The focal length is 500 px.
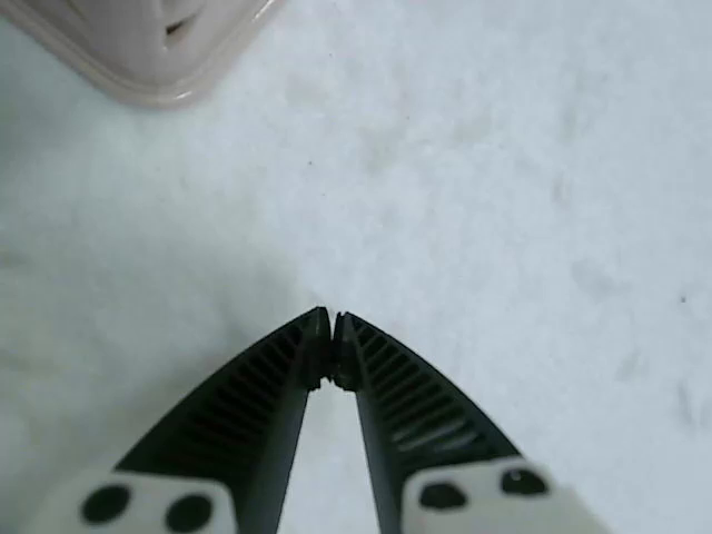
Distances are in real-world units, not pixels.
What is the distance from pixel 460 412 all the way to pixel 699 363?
20.7 cm

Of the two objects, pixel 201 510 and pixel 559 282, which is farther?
pixel 559 282

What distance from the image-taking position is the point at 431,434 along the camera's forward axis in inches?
3.56

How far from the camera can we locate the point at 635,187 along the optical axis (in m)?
0.229

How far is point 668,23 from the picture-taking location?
233mm

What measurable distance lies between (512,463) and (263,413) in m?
0.046

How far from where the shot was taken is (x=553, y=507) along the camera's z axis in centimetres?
7.4

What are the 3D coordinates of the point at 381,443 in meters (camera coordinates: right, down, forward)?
(0.006, 0.033, 0.091)

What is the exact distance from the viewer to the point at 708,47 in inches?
9.53

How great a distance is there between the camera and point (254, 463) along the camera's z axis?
8.7 cm

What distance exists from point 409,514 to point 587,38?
0.717 ft

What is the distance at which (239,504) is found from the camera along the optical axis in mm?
79

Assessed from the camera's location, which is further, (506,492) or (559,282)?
(559,282)

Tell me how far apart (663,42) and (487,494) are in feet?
0.790

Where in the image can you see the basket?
(146, 46)

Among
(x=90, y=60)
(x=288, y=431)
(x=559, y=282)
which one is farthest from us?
(x=559, y=282)

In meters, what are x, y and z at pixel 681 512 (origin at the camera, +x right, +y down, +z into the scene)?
(0.157, 0.120, 0.238)

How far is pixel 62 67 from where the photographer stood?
0.524 ft
